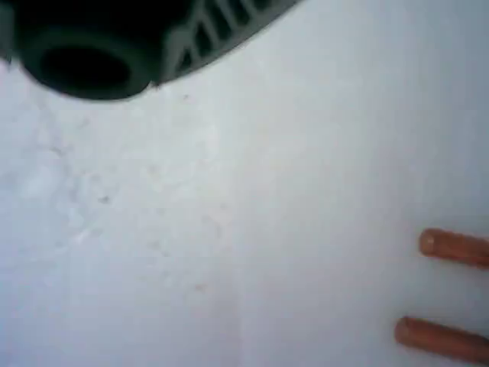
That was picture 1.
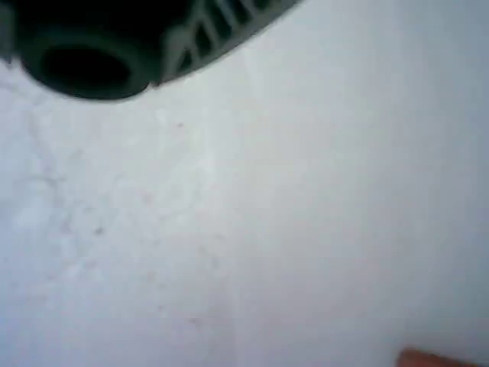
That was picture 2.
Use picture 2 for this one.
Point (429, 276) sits 0.251 meters from the camera.
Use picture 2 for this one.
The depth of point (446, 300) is 0.253 meters.
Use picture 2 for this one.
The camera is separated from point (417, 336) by 0.255 meters.
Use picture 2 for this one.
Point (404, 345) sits 0.255 meters from the camera.
